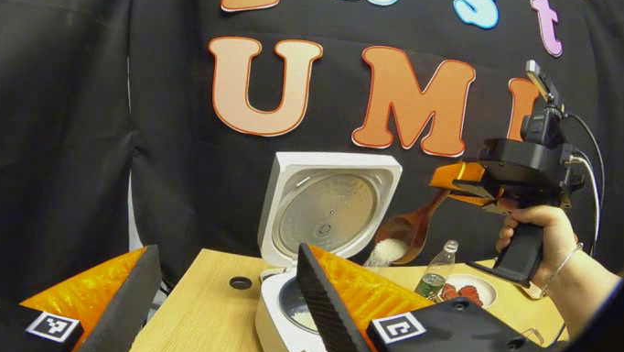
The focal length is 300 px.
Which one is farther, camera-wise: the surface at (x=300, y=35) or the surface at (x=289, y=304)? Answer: the surface at (x=300, y=35)
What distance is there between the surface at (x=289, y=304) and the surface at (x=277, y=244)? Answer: 138 millimetres
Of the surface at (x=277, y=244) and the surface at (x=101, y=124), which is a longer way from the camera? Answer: the surface at (x=101, y=124)
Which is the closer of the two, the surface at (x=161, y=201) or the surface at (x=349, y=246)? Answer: the surface at (x=349, y=246)
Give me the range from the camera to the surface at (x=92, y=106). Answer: 590 millimetres
